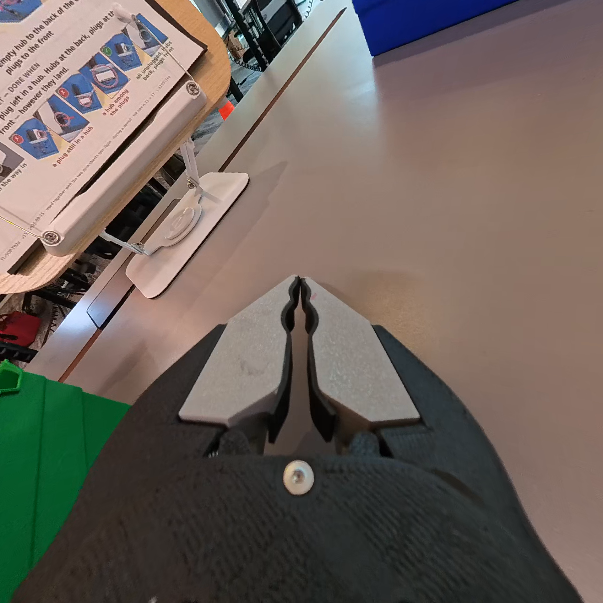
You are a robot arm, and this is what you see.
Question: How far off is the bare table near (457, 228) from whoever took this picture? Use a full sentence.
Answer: The camera sees the bare table near (457, 228) at a depth of 17.1 cm.

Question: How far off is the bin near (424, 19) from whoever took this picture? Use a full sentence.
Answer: The camera sees the bin near (424, 19) at a depth of 29.9 cm.

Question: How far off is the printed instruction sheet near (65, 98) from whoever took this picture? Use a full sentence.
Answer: The camera sees the printed instruction sheet near (65, 98) at a depth of 22.6 cm.

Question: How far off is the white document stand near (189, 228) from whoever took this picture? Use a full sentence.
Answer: The camera sees the white document stand near (189, 228) at a depth of 36.7 cm.

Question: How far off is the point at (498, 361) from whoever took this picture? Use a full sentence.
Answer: The camera sees the point at (498, 361) at a depth of 12.6 cm.

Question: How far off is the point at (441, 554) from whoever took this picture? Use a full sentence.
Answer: The camera sees the point at (441, 554) at a depth of 4.1 cm.

